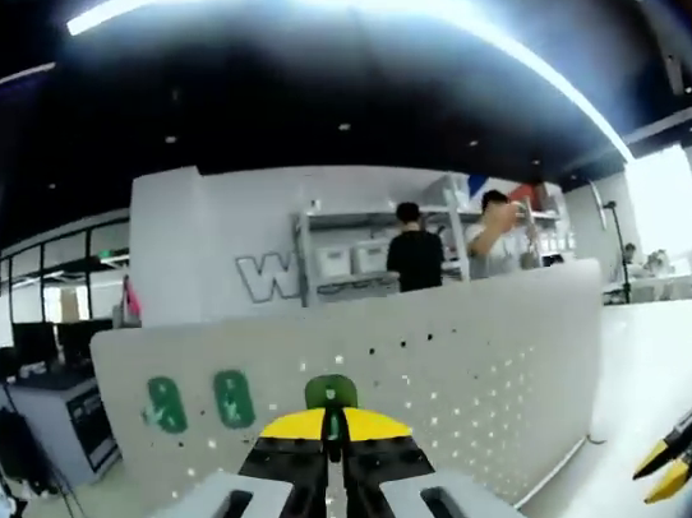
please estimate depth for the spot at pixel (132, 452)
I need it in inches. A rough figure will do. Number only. 5
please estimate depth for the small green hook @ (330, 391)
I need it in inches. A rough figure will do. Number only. 4
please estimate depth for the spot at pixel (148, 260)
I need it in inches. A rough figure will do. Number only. 81
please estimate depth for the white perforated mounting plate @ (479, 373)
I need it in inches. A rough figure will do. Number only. 9
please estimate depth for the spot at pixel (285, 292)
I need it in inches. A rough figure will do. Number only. 101
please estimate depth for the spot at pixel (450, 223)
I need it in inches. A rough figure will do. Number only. 120
